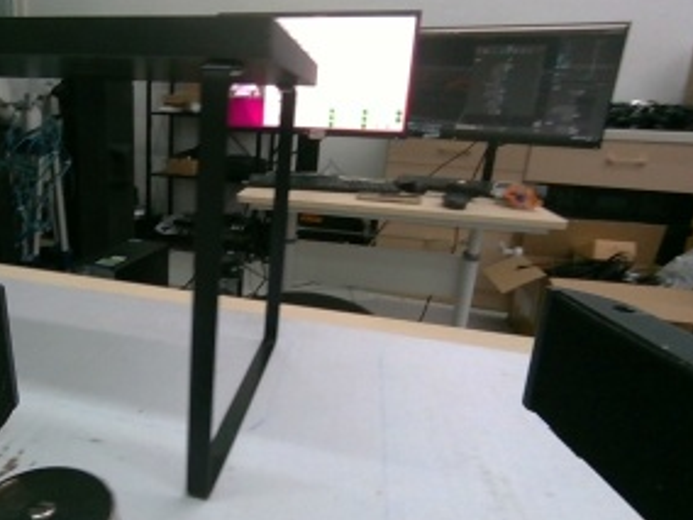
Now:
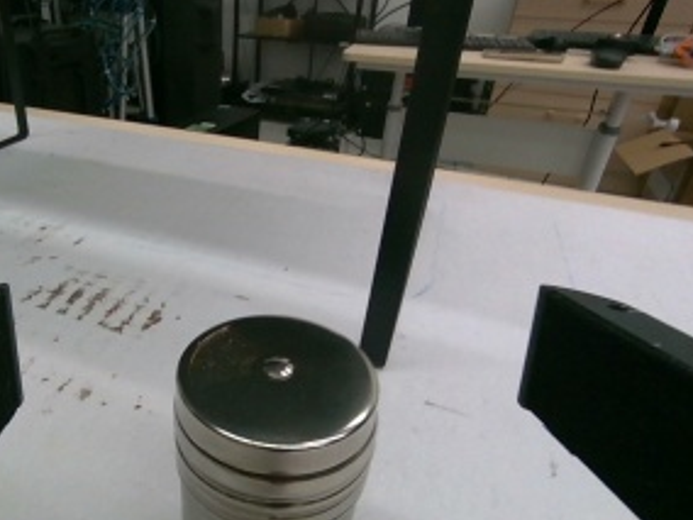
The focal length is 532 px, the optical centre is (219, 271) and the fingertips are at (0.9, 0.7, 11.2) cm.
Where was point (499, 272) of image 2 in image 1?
[325, 402]
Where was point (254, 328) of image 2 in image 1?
[35, 479]
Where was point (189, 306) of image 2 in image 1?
[45, 451]
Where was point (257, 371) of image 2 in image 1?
[25, 514]
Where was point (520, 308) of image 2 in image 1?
[335, 435]
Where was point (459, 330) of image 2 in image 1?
[281, 459]
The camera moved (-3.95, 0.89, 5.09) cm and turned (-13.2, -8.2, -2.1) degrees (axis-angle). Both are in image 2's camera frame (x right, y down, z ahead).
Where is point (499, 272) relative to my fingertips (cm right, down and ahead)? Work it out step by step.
Same point in image 1: (325, 402)
Lens distortion: small
Corrected for the turn = (325, 402) rotated by (13.2, 8.2, 2.1) degrees = (400, 284)
Disparity in x = 400 - 499 = -99 px
Pixels from centre = 400 - 219 = 181 px
Depth = (focal length * move right - pixels from centre * move ahead) / disparity = (532 * (-3.95) - 181 * 5.09) / (-99) = (-2101.4 - 921.29) / (-99) = -3022.69 / (-99) = 30.5 cm
Right of the camera = (x - centre x) * depth / focal length = (499 - 219) * 30.5 / 532 = 16.1 cm
Down from the camera = (y - centre y) * depth / focal length = (272 - 271) * 30.5 / 532 = 0.1 cm
Offset = (right, down, depth) - fingertips = (16.1, 0.1, 30.5) - (0.9, 0.7, 11.2) = (15.2, -0.6, 19.3) cm
Is that point where the fingertips would close? no
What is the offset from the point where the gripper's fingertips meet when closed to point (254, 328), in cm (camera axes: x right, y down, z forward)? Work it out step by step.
Same point in image 1: (35, 479)
Lens distortion: small
Corrected for the turn = (35, 479) rotated by (13.2, 8.2, 2.1) degrees = (120, 337)
Disparity in x = 120 - 254 = -134 px
Pixels from centre = 120 - 219 = -99 px
Depth = (focal length * move right - pixels from centre * move ahead) / disparity = (532 * (-3.95) - (-99) * 5.09) / (-134) = (-2101.4 - (-503.91)) / (-134) = -1597.49 / (-134) = 11.9 cm
Right of the camera = (x - centre x) * depth / focal length = (254 - 219) * 11.9 / 532 = 0.8 cm
Down from the camera = (y - centre y) * depth / focal length = (328 - 271) * 11.9 / 532 = 1.3 cm
Offset = (right, down, depth) - fingertips = (0.8, 1.3, 11.9) - (0.9, 0.7, 11.2) = (-0.1, 0.6, 0.7) cm
Is that point where the fingertips would close? yes
